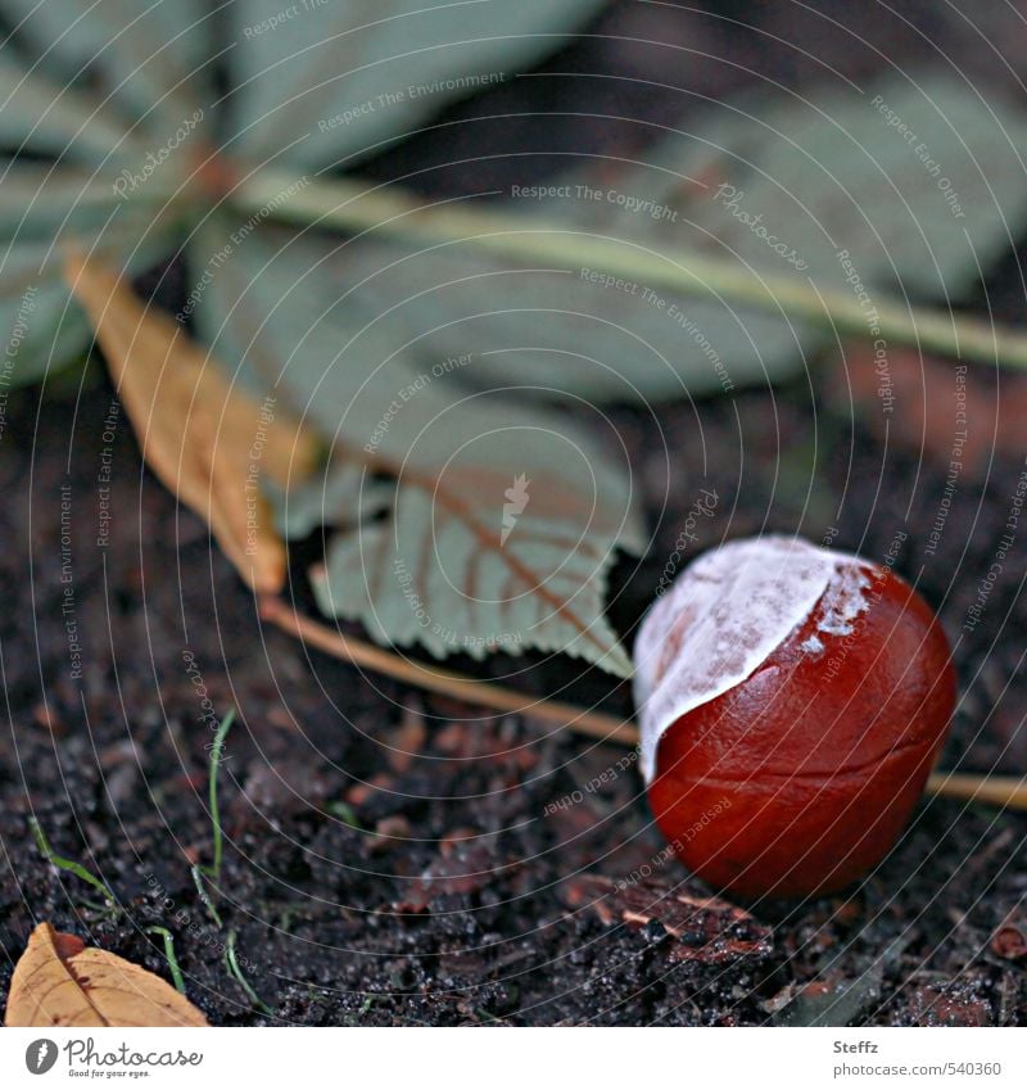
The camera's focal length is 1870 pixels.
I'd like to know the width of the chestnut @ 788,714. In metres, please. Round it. 0.03 metres.
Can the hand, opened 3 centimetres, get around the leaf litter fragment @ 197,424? Yep.
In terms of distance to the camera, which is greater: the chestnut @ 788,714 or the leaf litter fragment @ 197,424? The leaf litter fragment.
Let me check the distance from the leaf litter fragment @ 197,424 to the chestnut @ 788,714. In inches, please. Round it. 3 inches.
